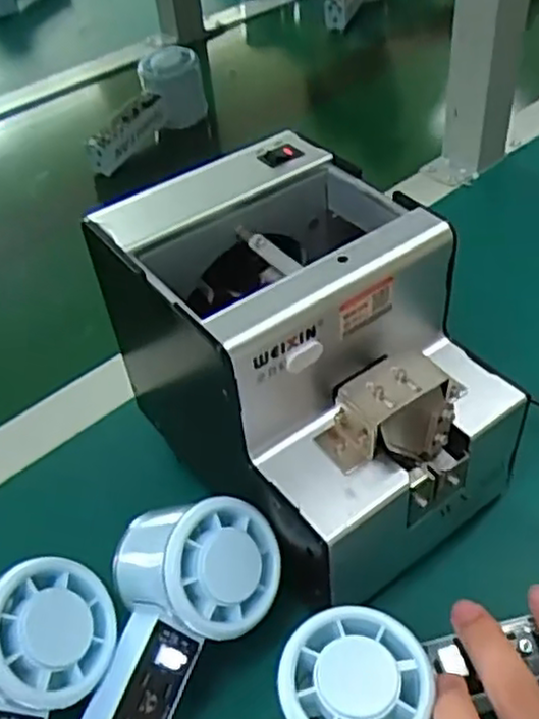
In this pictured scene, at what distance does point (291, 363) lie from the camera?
0.296 meters

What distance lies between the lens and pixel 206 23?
0.915m

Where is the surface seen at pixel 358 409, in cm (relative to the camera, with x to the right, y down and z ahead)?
(3.8, 2.2, 30.9)

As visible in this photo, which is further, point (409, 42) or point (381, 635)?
point (409, 42)

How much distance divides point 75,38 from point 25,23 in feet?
0.365

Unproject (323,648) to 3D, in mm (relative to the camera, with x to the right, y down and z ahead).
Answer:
(21, 110, 274)

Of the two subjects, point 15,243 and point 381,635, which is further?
point 15,243

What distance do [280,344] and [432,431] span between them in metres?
0.083

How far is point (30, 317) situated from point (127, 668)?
505 mm

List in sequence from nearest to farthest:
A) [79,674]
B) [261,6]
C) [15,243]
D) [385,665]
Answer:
[385,665] → [79,674] → [15,243] → [261,6]

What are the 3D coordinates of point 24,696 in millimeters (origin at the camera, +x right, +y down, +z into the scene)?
(-94, 129, 280)

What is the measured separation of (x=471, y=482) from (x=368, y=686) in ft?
0.402

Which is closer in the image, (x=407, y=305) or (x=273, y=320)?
(x=273, y=320)

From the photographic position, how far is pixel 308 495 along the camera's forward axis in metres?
0.303

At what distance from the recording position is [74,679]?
0.964 ft

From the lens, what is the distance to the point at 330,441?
32.0 centimetres

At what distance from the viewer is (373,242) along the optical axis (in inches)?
12.35

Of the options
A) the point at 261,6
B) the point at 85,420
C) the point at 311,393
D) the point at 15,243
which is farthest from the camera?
the point at 261,6

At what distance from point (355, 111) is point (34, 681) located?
1.009 meters

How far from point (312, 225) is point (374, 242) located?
0.078 metres

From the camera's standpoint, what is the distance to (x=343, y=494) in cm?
30.3

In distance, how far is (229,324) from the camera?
0.932 ft

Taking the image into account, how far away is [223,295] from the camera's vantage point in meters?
0.383
